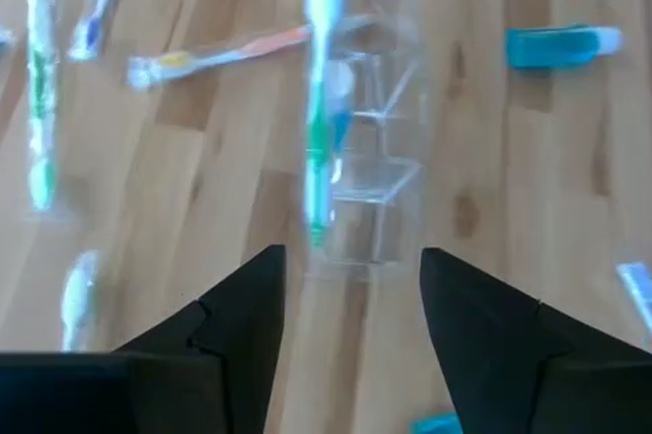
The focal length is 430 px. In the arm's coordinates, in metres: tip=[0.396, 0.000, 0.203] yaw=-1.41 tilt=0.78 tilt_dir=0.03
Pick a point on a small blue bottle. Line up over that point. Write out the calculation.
Small blue bottle: pixel (565, 47)
Where the gripper would land: (294, 346)
Gap right in the image: about 0.212 m
Gap up in the image: about 0.227 m
Image right, in the arm's axes = (cos(yaw), sin(yaw)) = (cos(-1.41), sin(-1.41)) = (0.160, -0.987)
Image up, in the arm's axes = (-sin(yaw), cos(yaw)) = (0.987, 0.160)
Move = gap right * image right + gap up * image up = 0.212 * (0.160, -0.987) + 0.227 * (0.987, 0.160) = (0.258, -0.173) m
New position = tip + move = (0.396, 0.000) + (0.258, -0.173) = (0.654, -0.173) m
Length of the move = sqrt(0.258^2 + (-0.173)^2) = 0.311 m
Lined up before the move (within 0.02 m)? 0.311 >= 0.02, so no
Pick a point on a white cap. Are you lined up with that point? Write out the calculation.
White cap: pixel (609, 34)
Where the gripper would land: (294, 346)
Gap right in the image: about 0.251 m
Gap up in the image: about 0.240 m
Image right, in the arm's axes = (cos(yaw), sin(yaw)) = (cos(-1.41), sin(-1.41)) = (0.160, -0.987)
Image up, in the arm's axes = (-sin(yaw), cos(yaw)) = (0.987, 0.160)
Move = gap right * image right + gap up * image up = 0.251 * (0.160, -0.987) + 0.240 * (0.987, 0.160) = (0.277, -0.209) m
New position = tip + move = (0.396, 0.000) + (0.277, -0.209) = (0.673, -0.209) m
Length of the move = sqrt(0.277^2 + (-0.209)^2) = 0.347 m
Lined up (within 0.02 m)? 0.347 >= 0.02, so no
